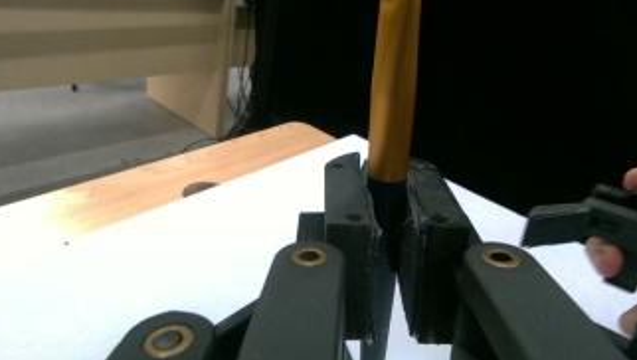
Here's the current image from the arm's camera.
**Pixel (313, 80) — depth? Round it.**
134 centimeters

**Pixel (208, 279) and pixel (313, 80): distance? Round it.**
108 centimeters

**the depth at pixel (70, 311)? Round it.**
28 centimeters

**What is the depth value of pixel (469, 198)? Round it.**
51 centimeters

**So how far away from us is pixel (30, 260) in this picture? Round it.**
32 centimeters

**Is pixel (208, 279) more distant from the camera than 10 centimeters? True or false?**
True

